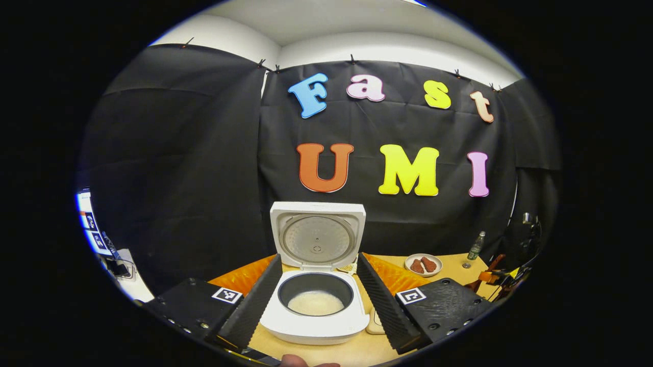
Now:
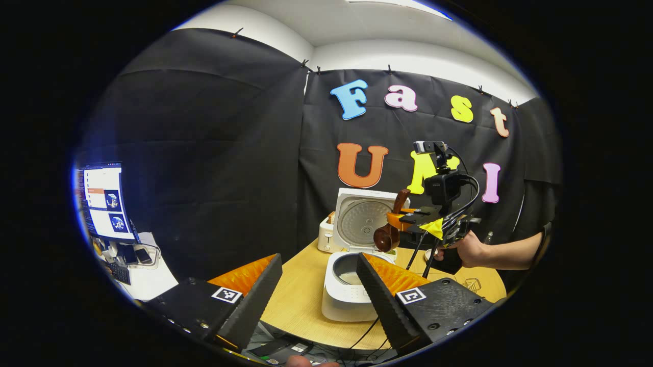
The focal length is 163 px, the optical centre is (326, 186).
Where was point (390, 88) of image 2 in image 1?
[352, 79]
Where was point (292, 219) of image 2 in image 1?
[259, 230]
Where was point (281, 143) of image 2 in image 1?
[237, 151]
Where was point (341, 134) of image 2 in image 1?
[301, 135]
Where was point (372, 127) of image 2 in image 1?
[334, 123]
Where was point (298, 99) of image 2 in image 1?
[255, 101]
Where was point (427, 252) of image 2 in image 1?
[409, 258]
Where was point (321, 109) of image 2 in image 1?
[279, 109]
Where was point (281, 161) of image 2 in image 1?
[238, 170]
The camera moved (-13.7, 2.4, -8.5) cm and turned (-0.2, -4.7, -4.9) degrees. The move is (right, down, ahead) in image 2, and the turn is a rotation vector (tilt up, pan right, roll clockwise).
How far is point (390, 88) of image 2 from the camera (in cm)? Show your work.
In image 1: (352, 79)
Lens distortion: too large to triangulate
Estimated depth ≈ 82.5 cm
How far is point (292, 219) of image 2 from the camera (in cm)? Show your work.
In image 1: (259, 230)
Lens distortion: too large to triangulate
Estimated depth ≈ 103.0 cm
